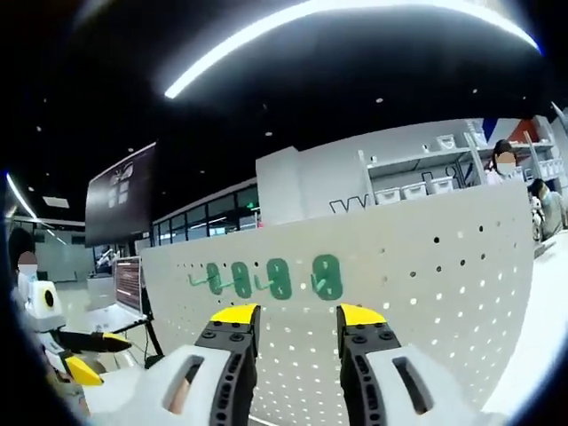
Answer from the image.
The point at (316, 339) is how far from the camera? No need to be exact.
17 centimeters.
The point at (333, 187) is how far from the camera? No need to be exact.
273 centimeters.
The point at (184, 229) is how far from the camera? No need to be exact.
456 centimeters.
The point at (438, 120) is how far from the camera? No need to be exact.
210 centimeters.
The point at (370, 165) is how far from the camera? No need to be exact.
194 centimeters.
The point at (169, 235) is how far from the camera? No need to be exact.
482 centimeters.
